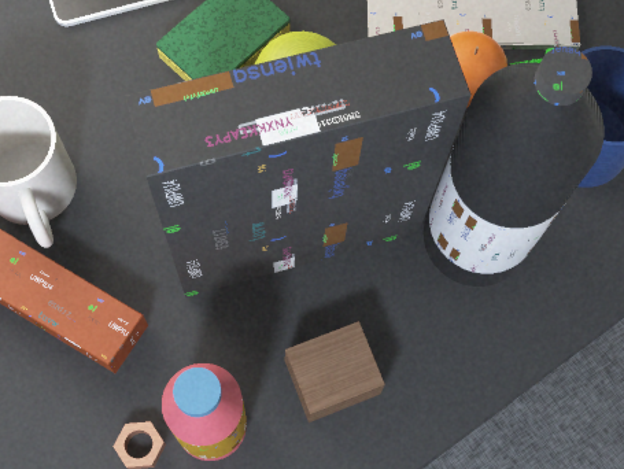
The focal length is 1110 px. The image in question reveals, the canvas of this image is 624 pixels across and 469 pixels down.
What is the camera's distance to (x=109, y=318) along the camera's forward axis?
847 mm

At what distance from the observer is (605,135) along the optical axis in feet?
3.081

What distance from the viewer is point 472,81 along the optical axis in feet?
2.946

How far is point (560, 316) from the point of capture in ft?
2.932

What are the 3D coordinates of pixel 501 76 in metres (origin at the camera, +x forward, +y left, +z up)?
(0.683, -0.118, 0.099)

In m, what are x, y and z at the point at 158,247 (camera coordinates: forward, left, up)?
(0.903, 0.123, -0.010)

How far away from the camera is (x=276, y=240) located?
817 millimetres

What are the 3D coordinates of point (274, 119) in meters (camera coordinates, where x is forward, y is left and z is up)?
(0.643, 0.021, 0.067)

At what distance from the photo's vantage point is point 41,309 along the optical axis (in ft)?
2.781

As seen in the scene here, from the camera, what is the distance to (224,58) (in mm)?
928

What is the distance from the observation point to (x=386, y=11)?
964mm

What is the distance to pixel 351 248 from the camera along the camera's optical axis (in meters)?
0.898
